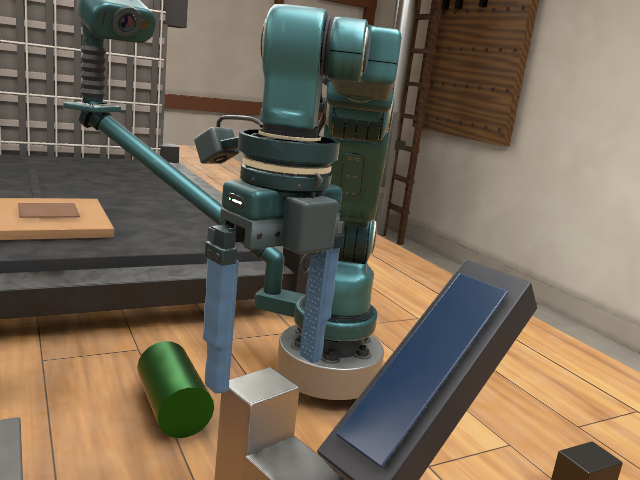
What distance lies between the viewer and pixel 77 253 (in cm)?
95.1

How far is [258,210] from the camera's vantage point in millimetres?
376

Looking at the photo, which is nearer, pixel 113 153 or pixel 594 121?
pixel 113 153

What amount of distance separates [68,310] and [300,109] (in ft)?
2.072

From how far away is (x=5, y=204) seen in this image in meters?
1.103

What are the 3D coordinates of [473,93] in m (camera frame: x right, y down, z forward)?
(1.064, -1.016, 4.020)

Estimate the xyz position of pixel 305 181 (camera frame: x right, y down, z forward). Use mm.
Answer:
(-10, -39, 382)

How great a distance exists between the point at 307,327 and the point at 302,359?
295mm

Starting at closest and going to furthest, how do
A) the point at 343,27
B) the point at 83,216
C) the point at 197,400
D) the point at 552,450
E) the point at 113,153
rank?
the point at 343,27
the point at 197,400
the point at 552,450
the point at 83,216
the point at 113,153

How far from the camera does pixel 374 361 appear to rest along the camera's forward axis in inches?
30.45

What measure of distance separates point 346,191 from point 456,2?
3.904 m

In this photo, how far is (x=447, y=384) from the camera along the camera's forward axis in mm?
407

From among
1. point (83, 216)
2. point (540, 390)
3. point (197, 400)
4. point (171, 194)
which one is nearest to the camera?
point (197, 400)

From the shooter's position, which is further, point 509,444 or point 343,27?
point 509,444

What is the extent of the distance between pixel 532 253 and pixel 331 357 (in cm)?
325.2

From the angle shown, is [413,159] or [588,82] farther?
[413,159]

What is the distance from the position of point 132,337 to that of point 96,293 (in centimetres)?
8.9

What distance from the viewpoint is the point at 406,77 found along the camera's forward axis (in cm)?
400.7

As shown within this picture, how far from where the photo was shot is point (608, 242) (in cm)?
323.9

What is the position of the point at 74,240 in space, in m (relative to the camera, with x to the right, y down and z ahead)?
(-0.429, 0.001, 1.014)

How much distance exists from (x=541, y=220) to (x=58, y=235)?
322.9 cm

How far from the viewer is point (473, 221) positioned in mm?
4182

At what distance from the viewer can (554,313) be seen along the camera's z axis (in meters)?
3.481
